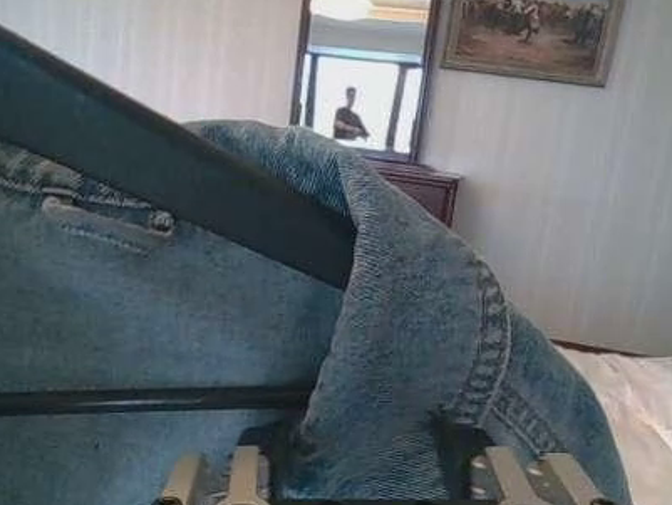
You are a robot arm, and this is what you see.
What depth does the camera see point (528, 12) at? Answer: Approx. 3.28 m
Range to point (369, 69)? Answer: Approx. 3.47 m
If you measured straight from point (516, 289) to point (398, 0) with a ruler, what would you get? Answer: Approx. 1.61 m
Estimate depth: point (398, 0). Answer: Approx. 3.38 m
